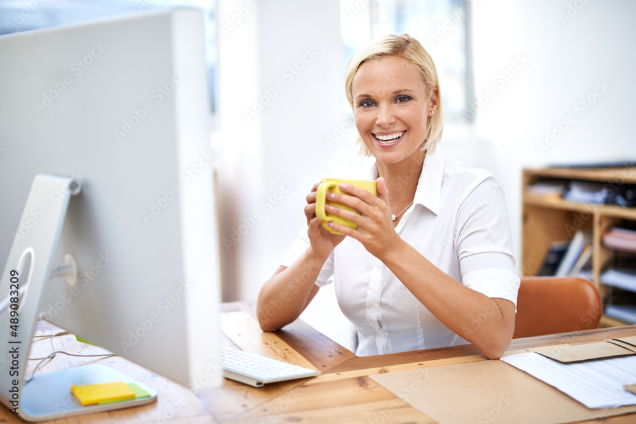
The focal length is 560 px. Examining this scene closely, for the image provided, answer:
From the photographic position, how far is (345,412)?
84 centimetres

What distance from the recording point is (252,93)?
9.30 feet

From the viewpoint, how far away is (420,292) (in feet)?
3.55

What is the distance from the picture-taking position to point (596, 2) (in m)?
2.91

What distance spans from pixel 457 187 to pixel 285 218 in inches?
65.9

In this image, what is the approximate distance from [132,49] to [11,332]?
1.60ft

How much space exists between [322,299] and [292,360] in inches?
70.4

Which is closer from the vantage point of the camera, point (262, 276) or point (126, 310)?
point (126, 310)

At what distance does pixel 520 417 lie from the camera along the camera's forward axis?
0.81 metres

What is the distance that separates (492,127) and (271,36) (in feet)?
5.72

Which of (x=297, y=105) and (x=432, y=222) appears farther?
(x=297, y=105)

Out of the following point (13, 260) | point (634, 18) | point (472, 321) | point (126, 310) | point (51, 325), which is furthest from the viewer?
point (634, 18)

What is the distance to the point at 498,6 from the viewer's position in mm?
3611

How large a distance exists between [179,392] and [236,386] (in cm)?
10

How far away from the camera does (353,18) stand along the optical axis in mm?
3541

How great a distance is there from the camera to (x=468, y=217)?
1.27m

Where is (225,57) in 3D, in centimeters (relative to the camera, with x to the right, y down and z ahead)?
(-50, -83, 300)

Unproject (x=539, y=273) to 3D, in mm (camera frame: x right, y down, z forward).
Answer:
(1202, 336, 3047)

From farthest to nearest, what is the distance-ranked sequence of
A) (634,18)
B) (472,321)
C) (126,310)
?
(634,18) > (472,321) > (126,310)

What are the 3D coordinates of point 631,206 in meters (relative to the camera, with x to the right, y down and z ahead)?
(1.35, -0.02, 2.42)

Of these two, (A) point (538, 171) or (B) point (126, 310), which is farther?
(A) point (538, 171)

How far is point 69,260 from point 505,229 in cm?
87

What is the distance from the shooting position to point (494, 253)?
1.17 m
